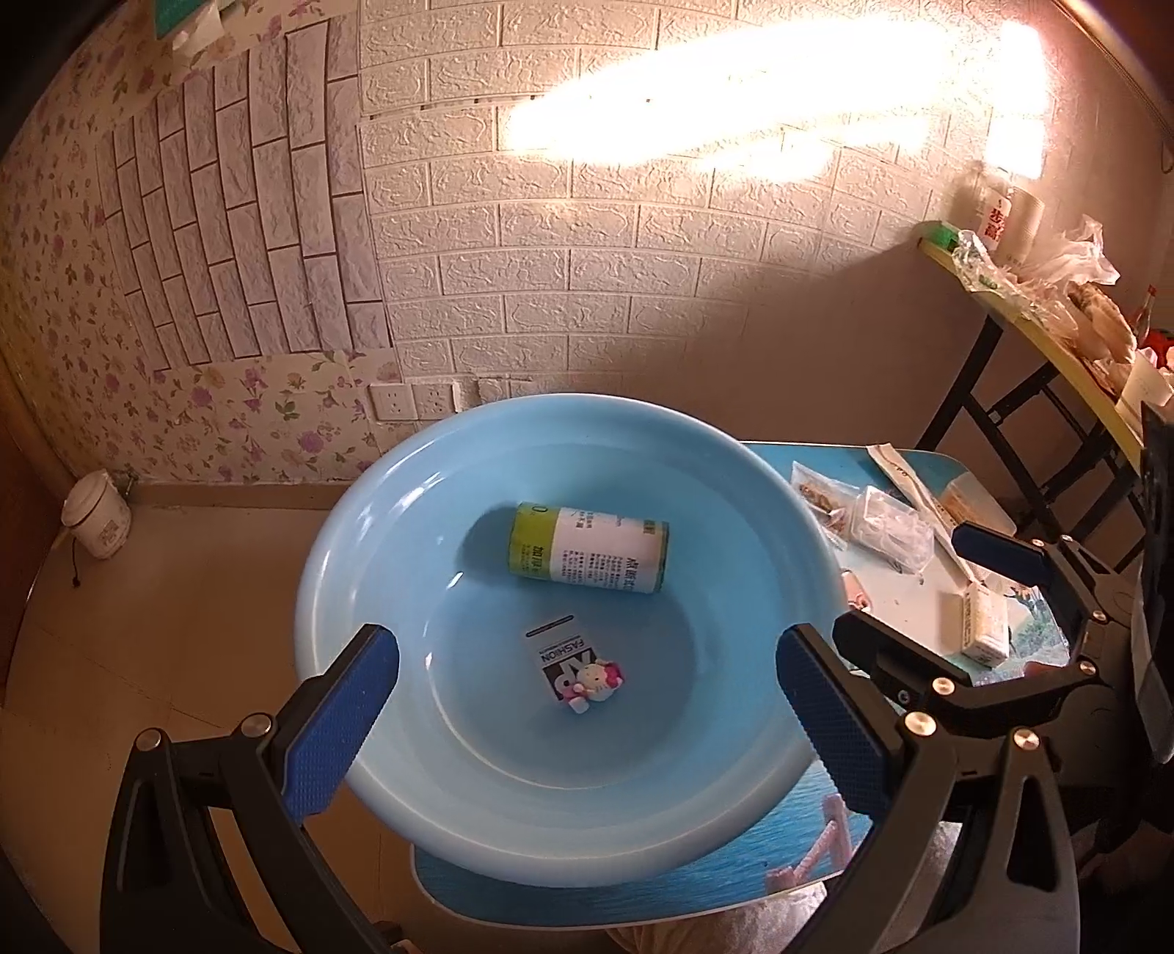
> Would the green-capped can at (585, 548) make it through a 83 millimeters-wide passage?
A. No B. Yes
B
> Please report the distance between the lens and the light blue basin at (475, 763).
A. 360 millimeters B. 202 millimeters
B
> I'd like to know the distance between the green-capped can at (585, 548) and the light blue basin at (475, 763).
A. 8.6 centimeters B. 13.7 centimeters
B
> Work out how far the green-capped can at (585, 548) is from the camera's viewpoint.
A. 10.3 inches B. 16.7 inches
A
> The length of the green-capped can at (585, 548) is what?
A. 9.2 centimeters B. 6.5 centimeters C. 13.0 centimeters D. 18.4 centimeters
A
